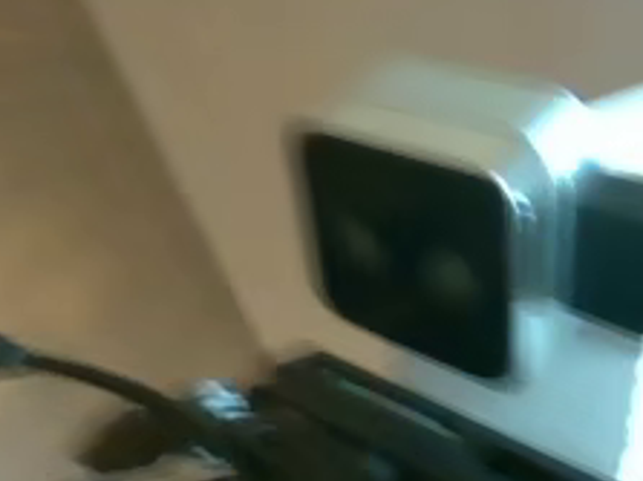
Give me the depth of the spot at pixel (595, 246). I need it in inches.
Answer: about 5.6 in
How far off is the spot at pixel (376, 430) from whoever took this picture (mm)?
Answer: about 166 mm
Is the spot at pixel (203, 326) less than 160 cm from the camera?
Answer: yes
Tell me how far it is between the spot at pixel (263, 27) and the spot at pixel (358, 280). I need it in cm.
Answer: about 74.3 cm
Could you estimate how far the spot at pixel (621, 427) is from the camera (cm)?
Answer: about 15.9 cm
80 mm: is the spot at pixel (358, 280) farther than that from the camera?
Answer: yes
